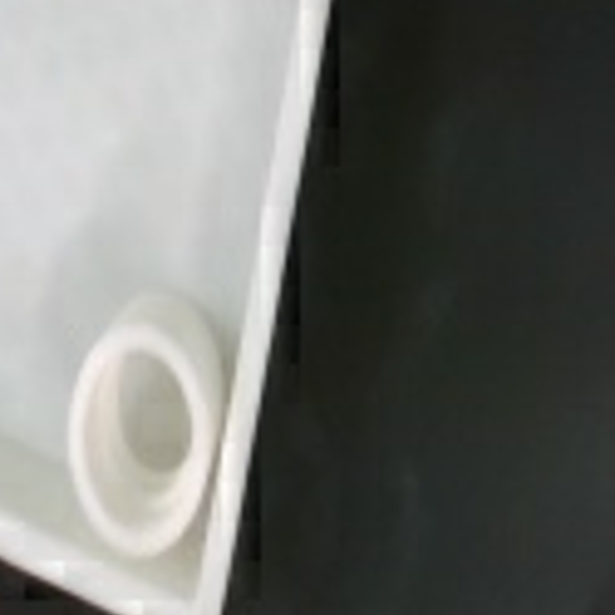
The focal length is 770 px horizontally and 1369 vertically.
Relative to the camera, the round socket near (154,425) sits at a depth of 0.212 m.
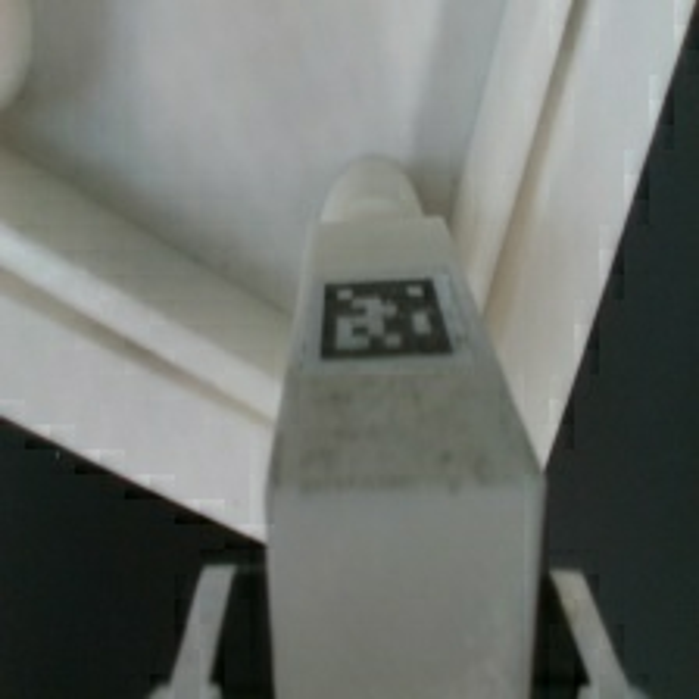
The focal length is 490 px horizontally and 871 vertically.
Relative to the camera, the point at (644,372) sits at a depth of 0.158 m.
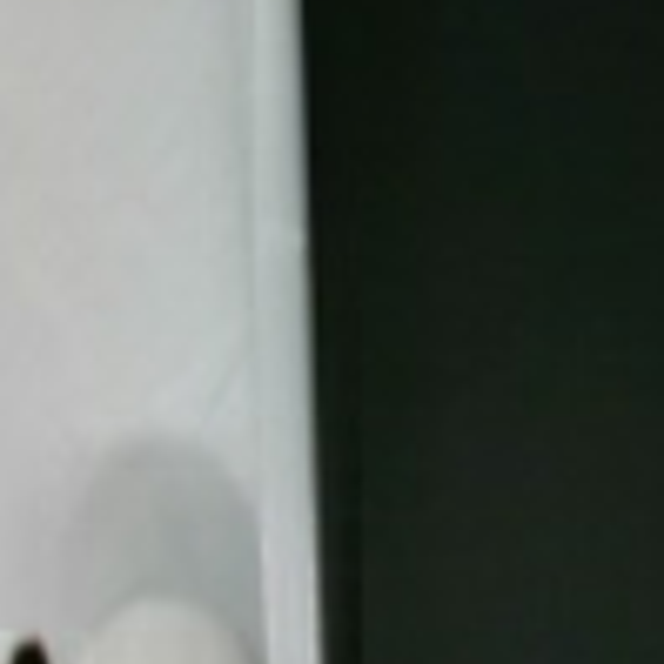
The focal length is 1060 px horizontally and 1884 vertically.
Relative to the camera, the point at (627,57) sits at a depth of 0.156 m.
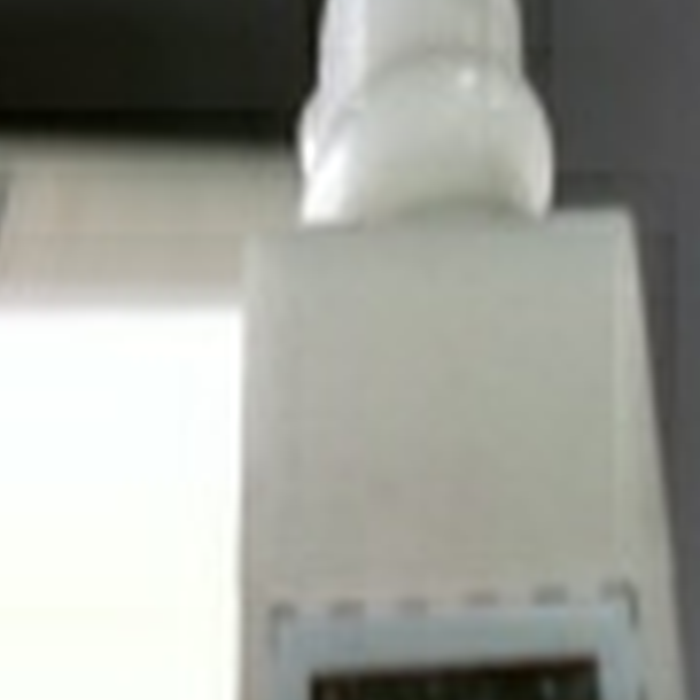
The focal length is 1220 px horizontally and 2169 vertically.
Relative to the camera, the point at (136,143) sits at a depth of 0.185 m.
